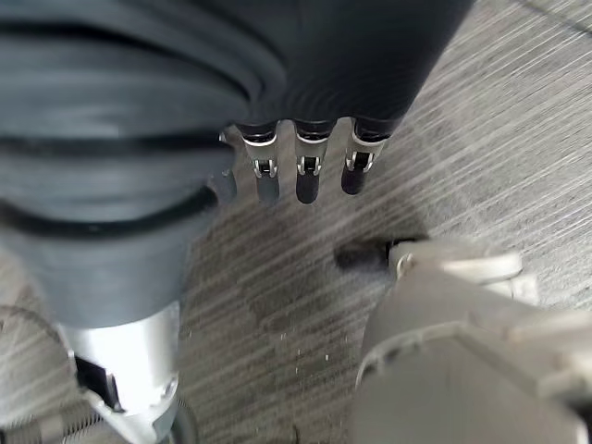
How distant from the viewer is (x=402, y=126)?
1.788 ft

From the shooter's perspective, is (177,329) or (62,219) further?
(177,329)

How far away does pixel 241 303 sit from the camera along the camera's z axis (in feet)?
2.012

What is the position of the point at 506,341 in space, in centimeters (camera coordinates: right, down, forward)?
(11.4, 5.4, 14.9)

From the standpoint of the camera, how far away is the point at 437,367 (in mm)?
154

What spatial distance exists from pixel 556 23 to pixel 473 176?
29.4 cm

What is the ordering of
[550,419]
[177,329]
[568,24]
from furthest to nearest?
1. [568,24]
2. [550,419]
3. [177,329]

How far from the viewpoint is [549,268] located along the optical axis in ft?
1.688

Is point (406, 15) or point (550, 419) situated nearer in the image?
point (406, 15)

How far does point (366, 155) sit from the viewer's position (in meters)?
0.161

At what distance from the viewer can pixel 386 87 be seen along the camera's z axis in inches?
3.19

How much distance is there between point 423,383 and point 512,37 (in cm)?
64.4

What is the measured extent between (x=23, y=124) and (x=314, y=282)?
1.867 ft

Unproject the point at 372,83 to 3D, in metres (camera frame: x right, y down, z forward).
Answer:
(0.024, -0.041, 0.078)

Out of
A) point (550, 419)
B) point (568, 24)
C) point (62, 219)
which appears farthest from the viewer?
point (568, 24)

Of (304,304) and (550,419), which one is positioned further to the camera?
(304,304)

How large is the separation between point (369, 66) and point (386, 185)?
0.518m

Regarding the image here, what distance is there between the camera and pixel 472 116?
52.4 centimetres

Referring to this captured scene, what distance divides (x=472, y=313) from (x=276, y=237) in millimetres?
432

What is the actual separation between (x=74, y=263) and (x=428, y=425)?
158 millimetres

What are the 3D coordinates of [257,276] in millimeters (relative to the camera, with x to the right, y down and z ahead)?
(-51, 83, 604)

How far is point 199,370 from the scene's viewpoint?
63.8cm

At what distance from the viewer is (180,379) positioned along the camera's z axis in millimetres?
646
